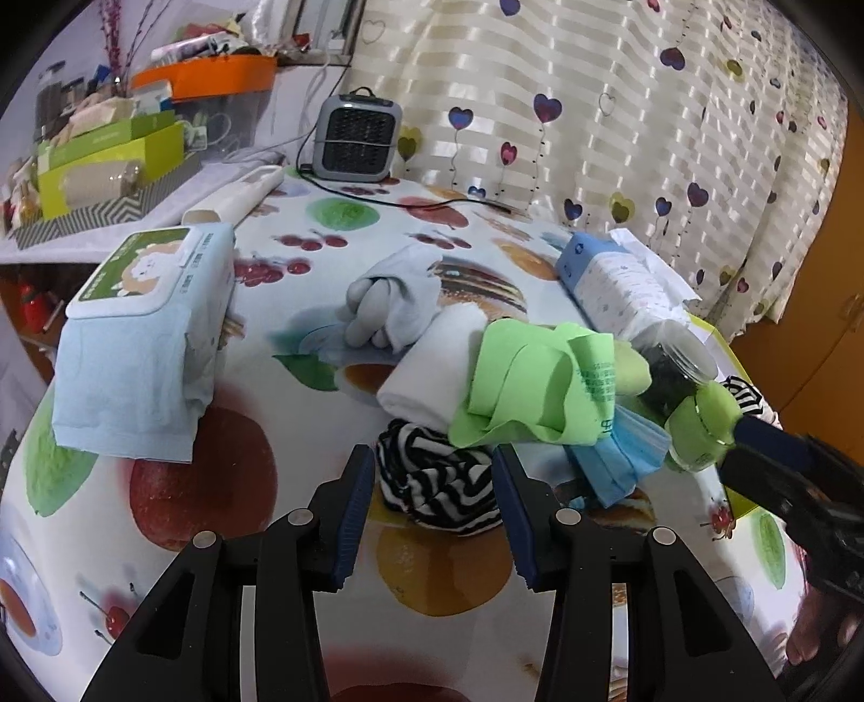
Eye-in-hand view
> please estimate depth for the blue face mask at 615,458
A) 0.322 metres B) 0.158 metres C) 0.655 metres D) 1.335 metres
B
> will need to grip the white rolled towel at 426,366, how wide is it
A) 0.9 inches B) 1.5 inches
B
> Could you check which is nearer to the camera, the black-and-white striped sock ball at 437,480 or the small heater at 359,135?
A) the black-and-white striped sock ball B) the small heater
A
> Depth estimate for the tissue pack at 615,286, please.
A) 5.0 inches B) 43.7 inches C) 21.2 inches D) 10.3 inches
D
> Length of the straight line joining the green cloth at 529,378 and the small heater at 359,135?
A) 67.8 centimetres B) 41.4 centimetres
B
